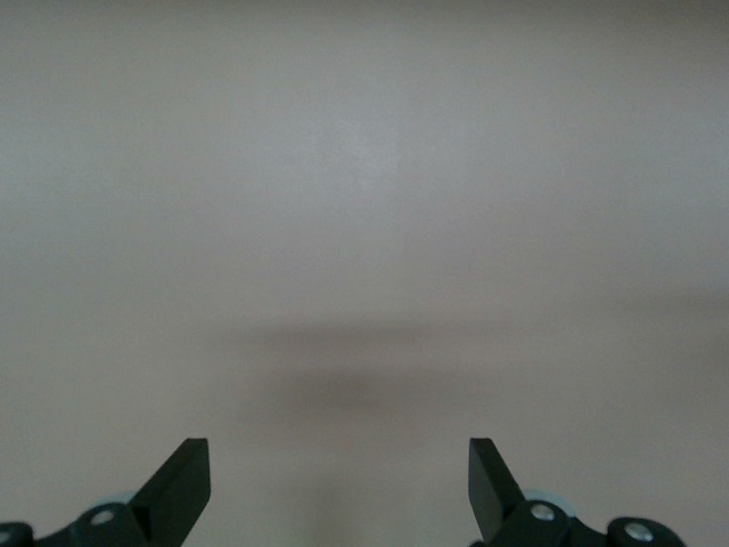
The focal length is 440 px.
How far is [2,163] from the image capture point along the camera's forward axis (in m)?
0.59

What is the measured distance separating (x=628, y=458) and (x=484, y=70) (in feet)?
1.92

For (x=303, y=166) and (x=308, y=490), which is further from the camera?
(x=308, y=490)

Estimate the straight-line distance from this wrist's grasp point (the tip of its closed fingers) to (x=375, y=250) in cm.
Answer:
45.0

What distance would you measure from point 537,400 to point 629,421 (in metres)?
0.14

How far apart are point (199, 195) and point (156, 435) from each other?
1.150 feet

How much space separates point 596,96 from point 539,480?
54.1 cm

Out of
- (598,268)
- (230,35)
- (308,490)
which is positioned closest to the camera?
(230,35)

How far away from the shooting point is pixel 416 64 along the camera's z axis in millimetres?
573

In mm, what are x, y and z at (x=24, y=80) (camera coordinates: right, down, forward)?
(-450, -260, 575)

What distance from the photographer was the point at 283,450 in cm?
63.6

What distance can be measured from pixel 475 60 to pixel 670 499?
68.5 centimetres

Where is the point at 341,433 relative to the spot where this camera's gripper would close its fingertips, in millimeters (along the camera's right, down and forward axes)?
(-28, 160, 469)

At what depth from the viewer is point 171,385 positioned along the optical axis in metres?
0.62

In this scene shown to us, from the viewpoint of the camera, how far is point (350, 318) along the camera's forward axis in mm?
613

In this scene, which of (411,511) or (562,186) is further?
(411,511)

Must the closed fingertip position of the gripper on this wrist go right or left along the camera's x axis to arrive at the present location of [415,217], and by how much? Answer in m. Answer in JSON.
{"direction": "right", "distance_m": 0.074}

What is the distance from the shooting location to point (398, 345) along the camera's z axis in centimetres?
61.8

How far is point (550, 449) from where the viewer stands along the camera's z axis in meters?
0.64

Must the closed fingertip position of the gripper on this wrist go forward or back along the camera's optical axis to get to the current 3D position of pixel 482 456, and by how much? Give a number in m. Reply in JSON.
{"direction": "back", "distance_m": 0.028}

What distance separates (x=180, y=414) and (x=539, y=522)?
627 millimetres

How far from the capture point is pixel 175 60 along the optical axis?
57.2 cm

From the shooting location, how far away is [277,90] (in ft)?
1.89

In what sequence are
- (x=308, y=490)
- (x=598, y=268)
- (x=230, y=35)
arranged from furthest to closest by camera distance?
1. (x=308, y=490)
2. (x=598, y=268)
3. (x=230, y=35)

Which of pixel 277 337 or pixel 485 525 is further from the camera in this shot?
pixel 277 337

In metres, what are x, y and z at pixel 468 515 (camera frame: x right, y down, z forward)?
(0.149, 0.350, 0.647)

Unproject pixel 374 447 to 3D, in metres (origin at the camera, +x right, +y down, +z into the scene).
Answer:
(0.009, 0.243, 0.635)
